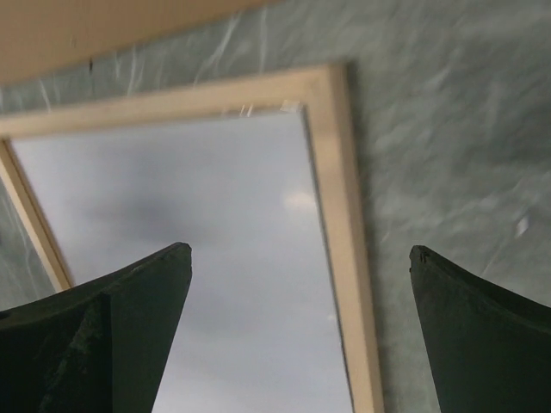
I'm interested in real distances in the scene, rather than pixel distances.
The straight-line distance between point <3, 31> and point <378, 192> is 31.1 cm.
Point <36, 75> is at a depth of 30.9 cm.
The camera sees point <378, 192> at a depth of 20.6 cm.
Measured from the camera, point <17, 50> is 30.7 cm away.
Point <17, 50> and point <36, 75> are 2.2 cm apart.
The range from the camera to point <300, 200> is 23.5 cm.
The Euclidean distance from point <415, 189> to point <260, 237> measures 11.4 cm.
